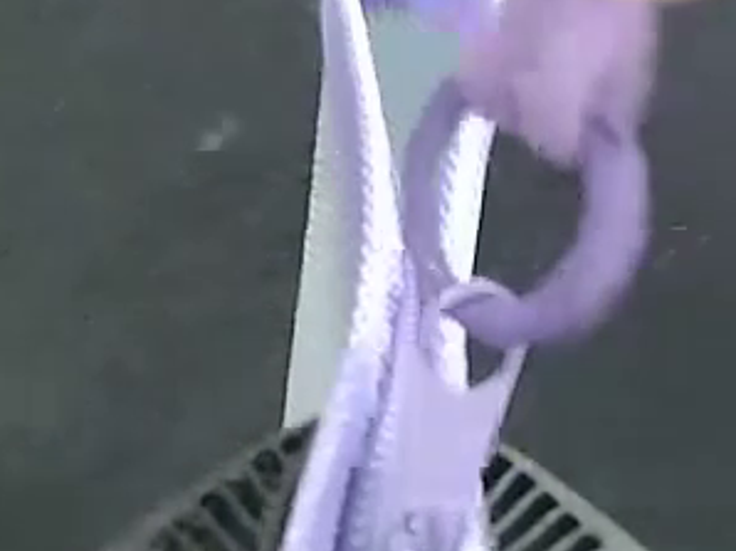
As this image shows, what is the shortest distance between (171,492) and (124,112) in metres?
0.149

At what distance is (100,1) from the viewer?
44.0 centimetres

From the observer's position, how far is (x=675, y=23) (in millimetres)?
477

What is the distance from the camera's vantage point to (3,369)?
348 mm

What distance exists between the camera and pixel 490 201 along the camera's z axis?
40.7cm

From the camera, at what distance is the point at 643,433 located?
36.2 cm

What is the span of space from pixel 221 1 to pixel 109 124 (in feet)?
0.253

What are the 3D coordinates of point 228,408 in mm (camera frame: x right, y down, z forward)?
(-43, 41, 349)

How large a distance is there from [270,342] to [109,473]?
0.064m

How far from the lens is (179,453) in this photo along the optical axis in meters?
0.339

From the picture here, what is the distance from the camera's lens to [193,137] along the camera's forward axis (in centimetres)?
40.8

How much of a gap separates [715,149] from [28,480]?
0.922ft

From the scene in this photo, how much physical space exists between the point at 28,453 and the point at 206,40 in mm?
178

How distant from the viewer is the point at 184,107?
1.363 feet

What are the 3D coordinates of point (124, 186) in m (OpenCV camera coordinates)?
(-0.083, -0.031, 0.392)

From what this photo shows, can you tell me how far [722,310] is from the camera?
39.4 centimetres

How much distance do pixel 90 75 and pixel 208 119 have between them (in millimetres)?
47

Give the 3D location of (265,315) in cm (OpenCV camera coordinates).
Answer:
(-3.3, 1.3, 36.9)
